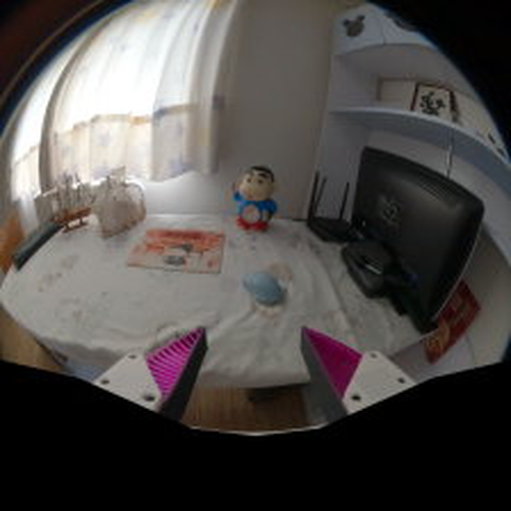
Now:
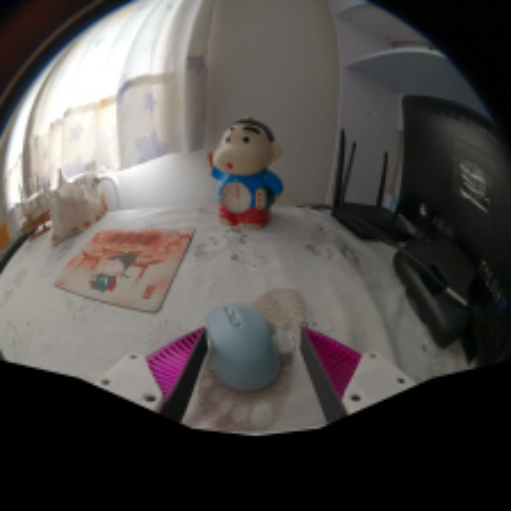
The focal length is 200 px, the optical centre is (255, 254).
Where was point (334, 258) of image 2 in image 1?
[305, 250]
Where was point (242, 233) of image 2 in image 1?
[254, 235]
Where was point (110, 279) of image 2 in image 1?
[180, 258]
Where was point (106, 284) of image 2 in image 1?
[178, 261]
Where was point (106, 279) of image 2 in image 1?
[176, 259]
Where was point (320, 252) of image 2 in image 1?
[297, 247]
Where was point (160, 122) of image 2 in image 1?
[186, 145]
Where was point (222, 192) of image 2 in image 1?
[241, 210]
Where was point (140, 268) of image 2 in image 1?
[198, 252]
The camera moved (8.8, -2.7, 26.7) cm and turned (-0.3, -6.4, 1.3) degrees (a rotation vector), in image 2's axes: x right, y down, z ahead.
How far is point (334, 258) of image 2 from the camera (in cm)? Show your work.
Same point in image 1: (305, 250)
Lens distortion: small
With the camera's turn undone = (305, 250) rotated by (0.3, 6.4, -1.3) degrees = (329, 247)
Shift in y = 247 - 258 = -11 px
Pixels from centre = 247 - 254 = -7 px
Depth = (focal length * move down - pixels from centre * move ahead) / shift = (200 * (-2.7) - (-7) * 26.7) / (-11) = (-540 - (-186.9)) / (-11) = -353.1 / (-11) = 32.1 cm
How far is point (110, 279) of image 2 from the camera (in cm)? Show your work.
Same point in image 1: (180, 258)
Lens distortion: too large to triangulate
Depth ≈ 25.1 cm
